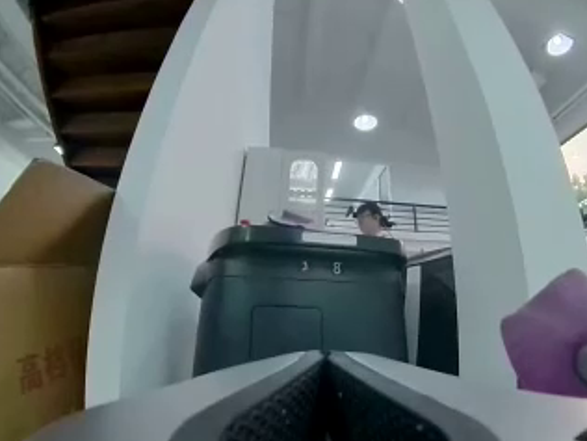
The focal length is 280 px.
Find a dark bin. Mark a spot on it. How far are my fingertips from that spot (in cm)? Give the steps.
Where the fingertips would meet: at (342, 345), depth ~ 11.0 cm
Dark bin: at (300, 306), depth ~ 60.9 cm
Forward = object depth - fingertip depth = 60.9 - 11.0 = 49.9 cm
Right of the fingertips ~ -5.9 cm
Down from the fingertips ~ 14.7 cm
Total distance = sqrt(forward**2 + right**2 + down**2) = sqrt(49.9**2 + (-5.9)**2 + 14.7**2) = 52.4 cm
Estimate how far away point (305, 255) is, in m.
0.647
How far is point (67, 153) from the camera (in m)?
1.684
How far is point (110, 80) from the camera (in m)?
1.516
